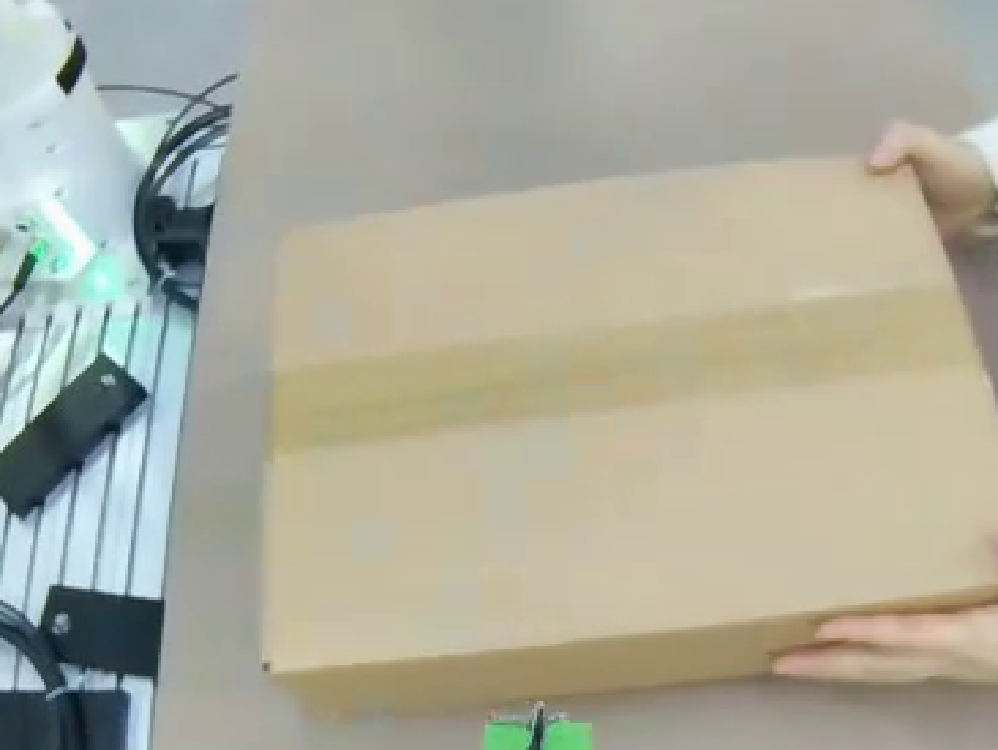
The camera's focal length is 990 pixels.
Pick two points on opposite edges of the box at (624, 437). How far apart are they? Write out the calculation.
Real span ≈ 26.5 cm
Edges: (593, 185), (655, 683)
Span in the image = √((655 − 593)² + (683 − 185)²) = 502 px
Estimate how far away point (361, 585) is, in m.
0.44
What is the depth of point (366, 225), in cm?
52.7
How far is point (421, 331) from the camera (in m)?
0.49
